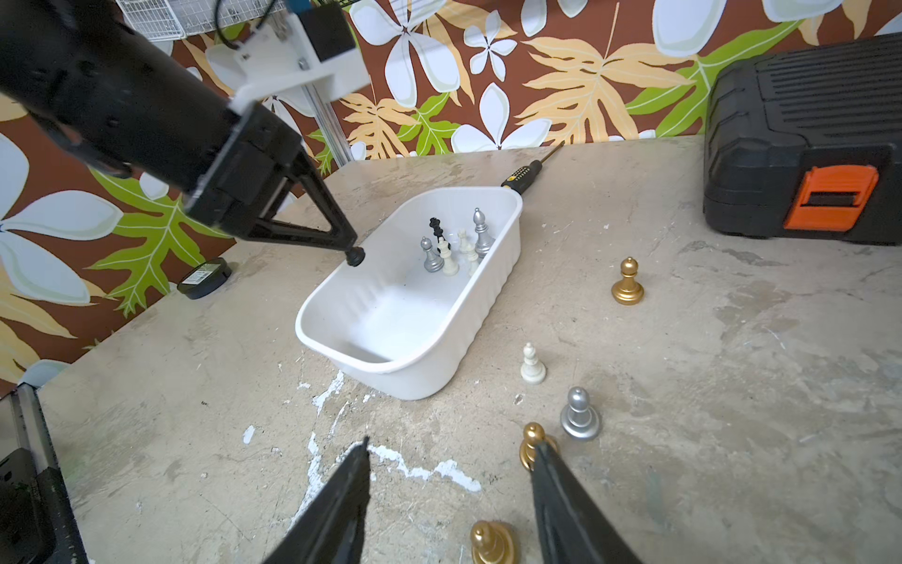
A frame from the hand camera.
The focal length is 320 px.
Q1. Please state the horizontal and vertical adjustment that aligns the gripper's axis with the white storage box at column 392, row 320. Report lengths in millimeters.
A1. Left: 65 millimetres / down: 105 millimetres.

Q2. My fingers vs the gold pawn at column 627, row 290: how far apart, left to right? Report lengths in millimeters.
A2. Right: 155 millimetres.

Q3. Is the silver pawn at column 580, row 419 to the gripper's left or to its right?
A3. Right.

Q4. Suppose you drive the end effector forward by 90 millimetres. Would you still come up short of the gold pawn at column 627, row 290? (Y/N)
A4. Y.

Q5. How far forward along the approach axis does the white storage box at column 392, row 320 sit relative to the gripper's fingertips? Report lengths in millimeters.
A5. 233 millimetres.

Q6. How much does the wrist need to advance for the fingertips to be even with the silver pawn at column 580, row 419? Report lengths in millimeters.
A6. 88 millimetres.

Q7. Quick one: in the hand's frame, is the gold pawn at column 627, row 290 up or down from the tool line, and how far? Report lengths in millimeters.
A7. Down: 43 millimetres.

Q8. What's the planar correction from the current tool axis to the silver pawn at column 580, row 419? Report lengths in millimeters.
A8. Right: 86 millimetres / down: 83 millimetres.

